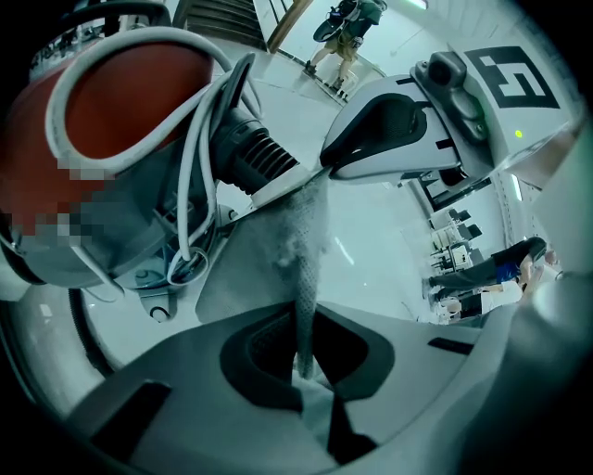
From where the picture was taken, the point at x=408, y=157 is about 8.1 centimeters away.
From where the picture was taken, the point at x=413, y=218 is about 217.8 centimeters away.
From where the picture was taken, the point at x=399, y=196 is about 206.3 centimeters away.
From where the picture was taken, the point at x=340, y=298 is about 59.2 centimeters away.
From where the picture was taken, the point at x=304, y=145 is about 88.0 centimeters away.
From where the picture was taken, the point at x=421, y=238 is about 205.7 centimeters away.
